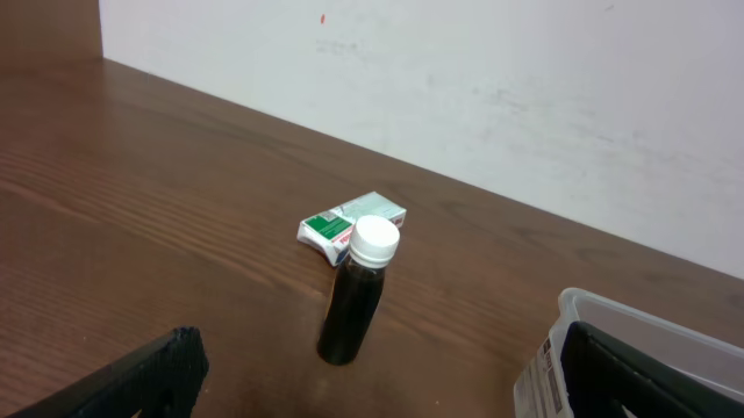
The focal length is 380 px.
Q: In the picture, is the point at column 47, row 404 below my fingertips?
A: Yes.
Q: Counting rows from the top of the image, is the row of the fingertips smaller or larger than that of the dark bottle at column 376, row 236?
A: The row number is larger for the fingertips.
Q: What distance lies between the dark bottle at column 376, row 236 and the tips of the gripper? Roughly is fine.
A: 14 centimeters in a straight line.
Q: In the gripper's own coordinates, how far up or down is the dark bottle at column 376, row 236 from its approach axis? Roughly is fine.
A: It's 4 centimeters down in the gripper's frame.
